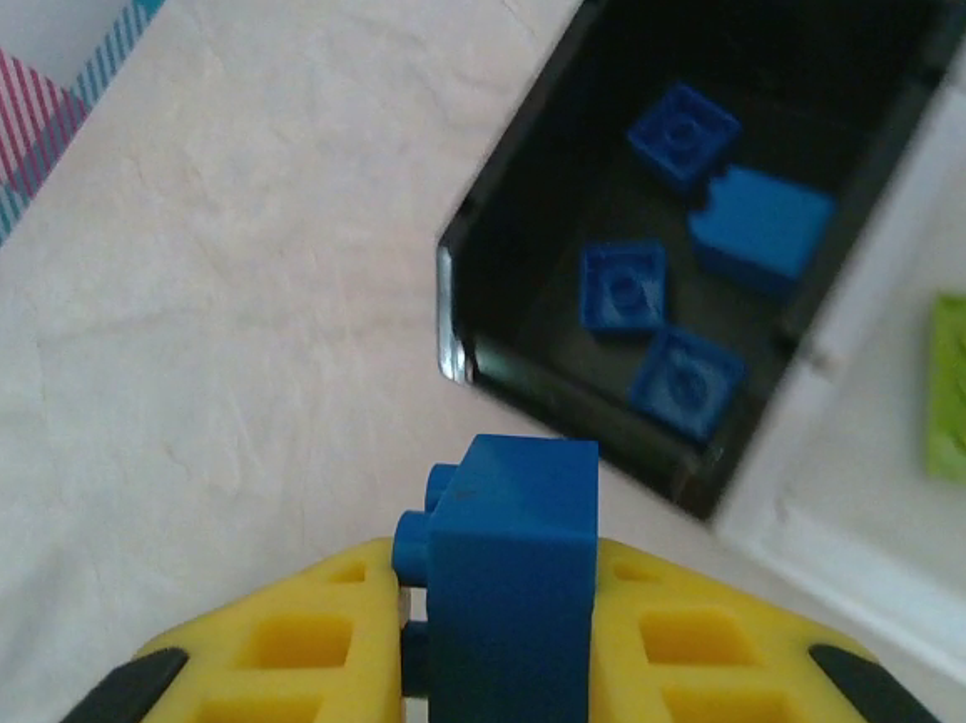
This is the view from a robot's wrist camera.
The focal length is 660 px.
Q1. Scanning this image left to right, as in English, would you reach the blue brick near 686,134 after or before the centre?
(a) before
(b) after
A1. (b) after

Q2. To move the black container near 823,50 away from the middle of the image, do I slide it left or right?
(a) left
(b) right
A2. (b) right

